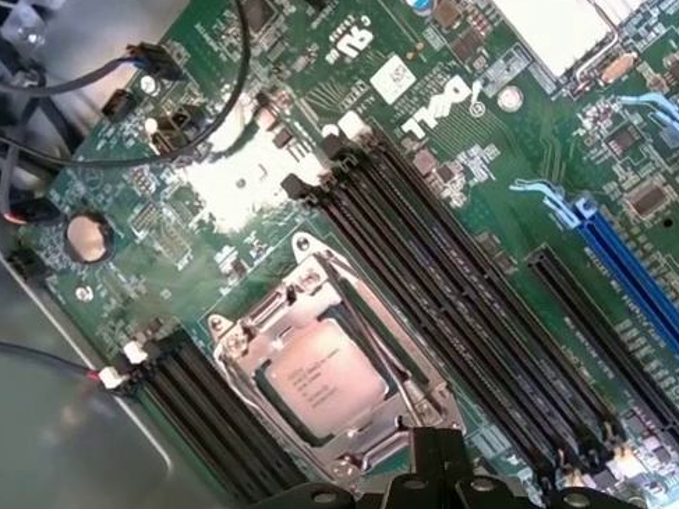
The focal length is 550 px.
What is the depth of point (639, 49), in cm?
17.2
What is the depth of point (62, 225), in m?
0.250
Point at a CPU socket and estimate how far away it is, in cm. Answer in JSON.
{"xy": [321, 360], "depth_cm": 22.1}
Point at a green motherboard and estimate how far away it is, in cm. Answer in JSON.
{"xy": [204, 228], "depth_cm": 23.0}
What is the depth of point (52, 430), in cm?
22.5
